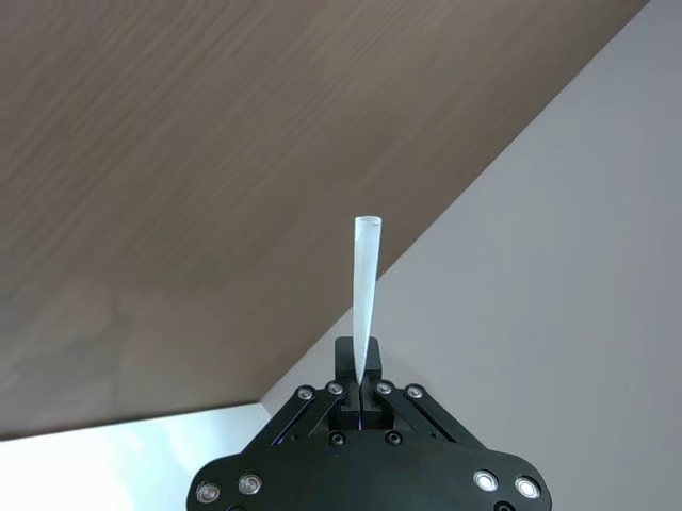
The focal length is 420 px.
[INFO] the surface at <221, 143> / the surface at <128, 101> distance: 6.6 centimeters
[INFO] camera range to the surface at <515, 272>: 50.3 centimeters
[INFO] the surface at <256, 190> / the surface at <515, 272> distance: 33.2 centimeters
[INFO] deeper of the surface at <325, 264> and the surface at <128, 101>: The surface at <325, 264>
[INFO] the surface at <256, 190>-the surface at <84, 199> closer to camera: The surface at <84, 199>
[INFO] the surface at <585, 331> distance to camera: 45.9 centimeters
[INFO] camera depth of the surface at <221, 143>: 27.7 centimeters
